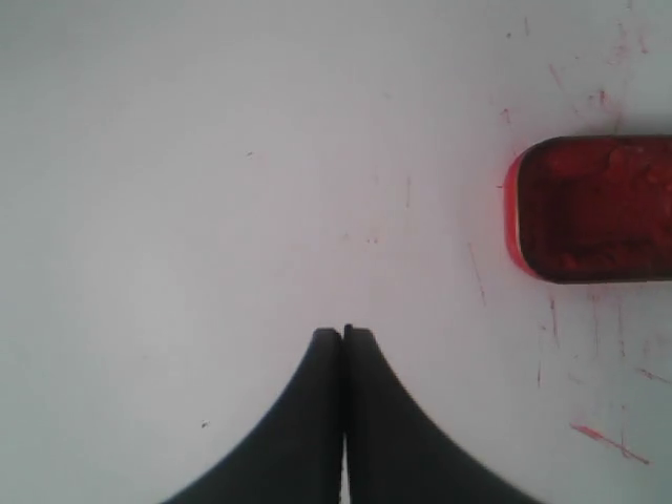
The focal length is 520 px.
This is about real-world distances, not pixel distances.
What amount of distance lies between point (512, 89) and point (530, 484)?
232 millimetres

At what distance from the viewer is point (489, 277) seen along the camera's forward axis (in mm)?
308

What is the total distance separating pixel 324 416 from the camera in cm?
8.1

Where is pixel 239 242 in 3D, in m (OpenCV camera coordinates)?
(-0.056, 0.008, 0.305)

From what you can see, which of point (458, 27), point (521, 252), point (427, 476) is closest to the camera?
point (427, 476)

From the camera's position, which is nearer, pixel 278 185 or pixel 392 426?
pixel 392 426

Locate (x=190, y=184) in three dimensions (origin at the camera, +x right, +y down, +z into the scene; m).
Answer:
(-0.086, -0.026, 0.307)

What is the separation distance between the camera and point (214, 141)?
30.9 centimetres

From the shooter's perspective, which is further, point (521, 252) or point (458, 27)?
point (458, 27)

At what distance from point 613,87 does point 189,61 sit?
25.6 cm

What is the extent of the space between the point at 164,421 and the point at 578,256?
0.25 metres

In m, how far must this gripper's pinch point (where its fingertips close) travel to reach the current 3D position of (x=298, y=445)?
0.05

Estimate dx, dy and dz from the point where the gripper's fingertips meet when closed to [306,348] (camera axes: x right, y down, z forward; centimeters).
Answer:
(-1.9, 3.8, 18.2)

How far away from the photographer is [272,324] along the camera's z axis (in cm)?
30.2

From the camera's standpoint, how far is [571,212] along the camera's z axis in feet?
1.00

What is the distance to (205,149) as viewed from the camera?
308mm

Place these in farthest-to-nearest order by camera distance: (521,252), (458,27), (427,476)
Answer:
1. (458,27)
2. (521,252)
3. (427,476)

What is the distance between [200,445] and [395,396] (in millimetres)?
247

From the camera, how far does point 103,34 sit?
1.020ft

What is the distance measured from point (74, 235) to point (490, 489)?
297 mm

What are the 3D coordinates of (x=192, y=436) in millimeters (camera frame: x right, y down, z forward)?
(-81, 118, 297)

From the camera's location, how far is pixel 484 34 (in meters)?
0.32

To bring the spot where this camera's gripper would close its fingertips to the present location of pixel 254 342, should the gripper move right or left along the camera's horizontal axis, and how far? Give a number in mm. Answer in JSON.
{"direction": "left", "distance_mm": 48}

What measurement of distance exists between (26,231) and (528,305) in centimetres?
29.6

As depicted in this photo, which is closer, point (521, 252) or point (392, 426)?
point (392, 426)

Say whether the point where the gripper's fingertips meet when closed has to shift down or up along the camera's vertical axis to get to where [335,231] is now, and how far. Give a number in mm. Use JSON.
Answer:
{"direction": "up", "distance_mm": 30}

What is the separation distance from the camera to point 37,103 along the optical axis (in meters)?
0.31
